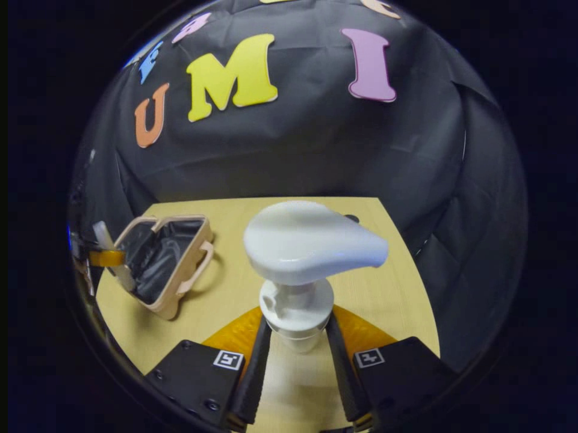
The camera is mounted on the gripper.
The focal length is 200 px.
Judging by eye, the pump bottle at (308,246) is 2.8 inches from the camera.
The distance between the lens and point (248,213) is 25.6 inches.
Point (228,218) has a depth from the camera of 24.8 inches.
